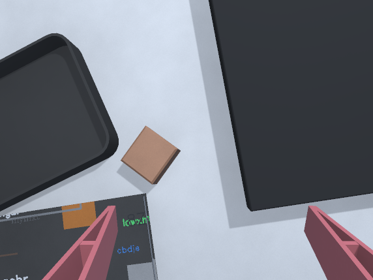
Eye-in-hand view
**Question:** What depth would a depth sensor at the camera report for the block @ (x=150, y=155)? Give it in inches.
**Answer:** 9.1 inches

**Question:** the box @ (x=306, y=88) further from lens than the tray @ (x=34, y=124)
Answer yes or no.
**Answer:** no

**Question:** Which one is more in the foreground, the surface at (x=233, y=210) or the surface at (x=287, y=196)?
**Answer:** the surface at (x=287, y=196)

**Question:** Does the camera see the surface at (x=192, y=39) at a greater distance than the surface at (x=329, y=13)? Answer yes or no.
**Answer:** yes

